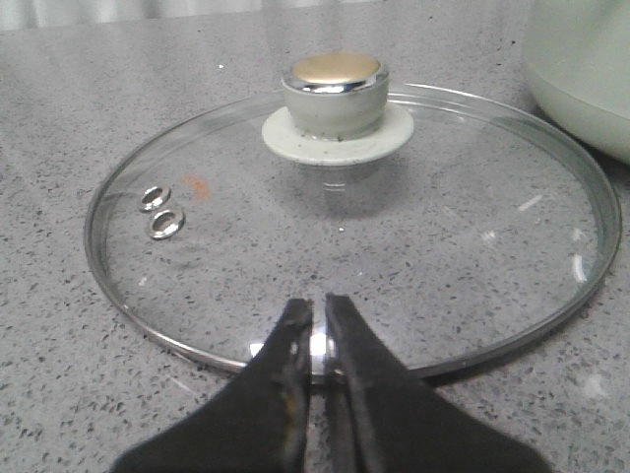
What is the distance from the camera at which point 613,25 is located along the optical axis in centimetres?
19.9

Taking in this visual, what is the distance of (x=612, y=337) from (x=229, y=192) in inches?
7.07

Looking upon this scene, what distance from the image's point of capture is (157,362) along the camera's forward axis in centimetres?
16.8

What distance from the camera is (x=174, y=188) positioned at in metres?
0.264

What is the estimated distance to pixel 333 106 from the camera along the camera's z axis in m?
0.208

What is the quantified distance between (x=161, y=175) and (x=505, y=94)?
0.777ft

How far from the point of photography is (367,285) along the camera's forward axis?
0.192 m

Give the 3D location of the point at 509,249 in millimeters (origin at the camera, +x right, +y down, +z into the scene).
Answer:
(81, 14, 204)

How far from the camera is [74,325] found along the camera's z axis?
18.5cm

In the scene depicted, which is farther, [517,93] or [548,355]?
[517,93]

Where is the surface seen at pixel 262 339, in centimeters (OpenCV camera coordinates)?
(-1.9, 4.4, 17.3)

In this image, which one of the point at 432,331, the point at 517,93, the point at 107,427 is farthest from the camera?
the point at 517,93

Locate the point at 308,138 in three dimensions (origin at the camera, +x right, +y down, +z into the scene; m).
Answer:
(-0.003, -0.037, 0.227)

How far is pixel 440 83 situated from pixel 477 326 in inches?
9.56

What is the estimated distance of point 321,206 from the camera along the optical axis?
0.240 m

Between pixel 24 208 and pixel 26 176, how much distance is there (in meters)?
0.038

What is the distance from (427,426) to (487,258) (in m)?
0.150

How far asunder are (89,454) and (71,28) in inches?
22.98

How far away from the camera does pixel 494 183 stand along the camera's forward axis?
246 mm

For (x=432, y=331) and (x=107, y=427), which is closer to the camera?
(x=107, y=427)

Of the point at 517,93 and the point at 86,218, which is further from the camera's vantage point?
the point at 517,93

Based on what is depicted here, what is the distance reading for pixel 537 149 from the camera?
27.2 cm

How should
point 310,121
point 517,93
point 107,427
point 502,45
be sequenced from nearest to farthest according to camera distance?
point 107,427, point 310,121, point 517,93, point 502,45
